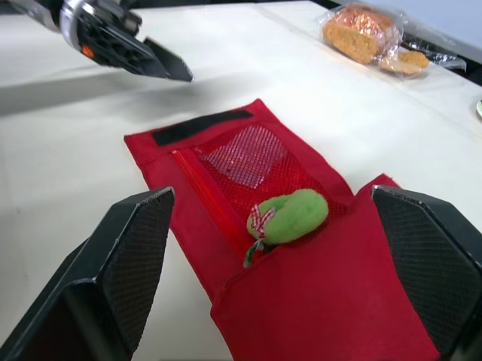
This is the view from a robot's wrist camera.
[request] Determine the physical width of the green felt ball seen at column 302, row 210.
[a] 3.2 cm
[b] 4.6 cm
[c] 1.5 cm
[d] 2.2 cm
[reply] [b]
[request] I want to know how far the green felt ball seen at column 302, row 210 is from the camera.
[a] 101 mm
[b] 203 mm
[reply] [b]
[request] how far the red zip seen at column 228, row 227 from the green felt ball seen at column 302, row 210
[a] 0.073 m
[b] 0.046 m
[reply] [a]
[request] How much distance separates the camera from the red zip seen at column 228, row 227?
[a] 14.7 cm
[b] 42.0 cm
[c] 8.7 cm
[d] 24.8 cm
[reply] [d]
